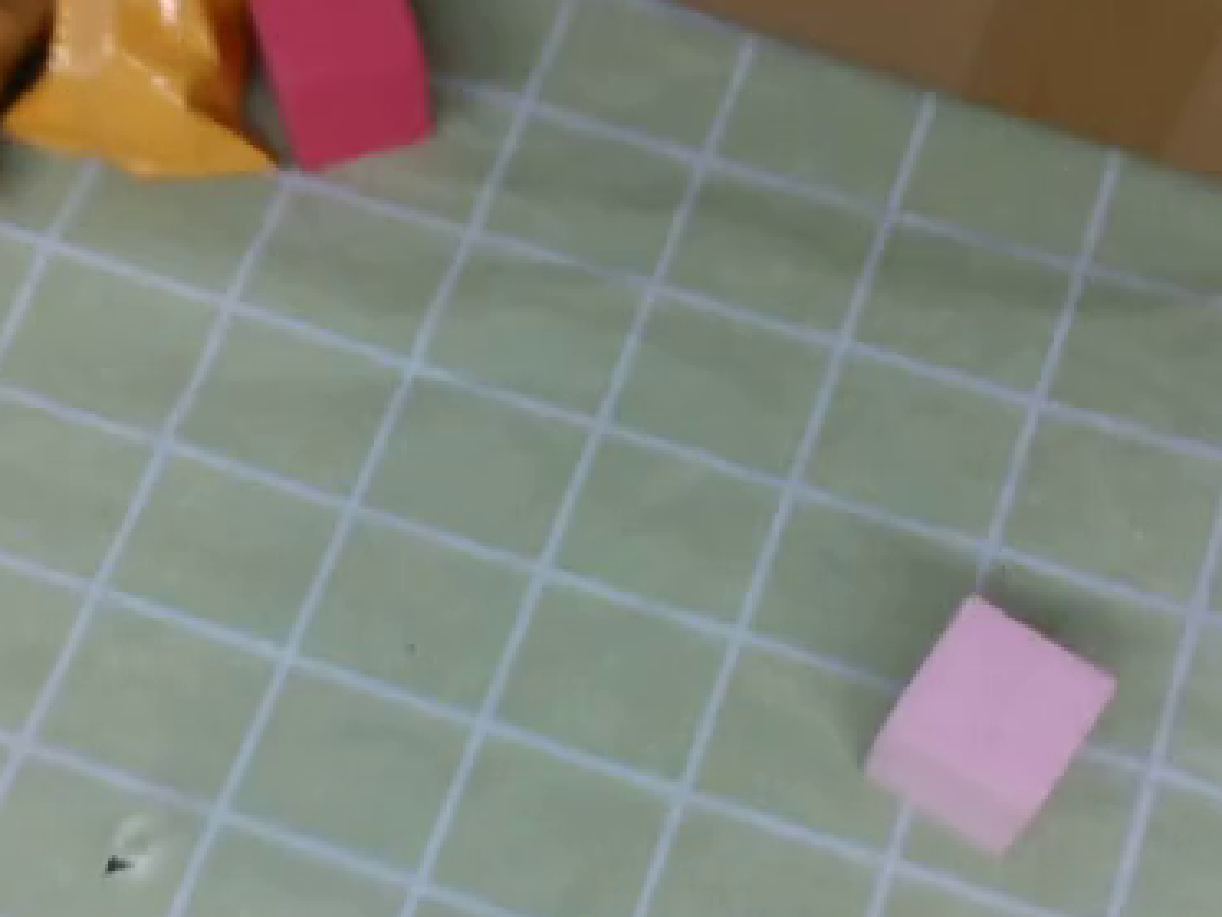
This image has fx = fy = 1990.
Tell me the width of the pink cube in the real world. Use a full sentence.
The width of the pink cube is 35 millimeters.
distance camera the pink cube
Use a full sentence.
The pink cube sits 403 millimeters from the camera.
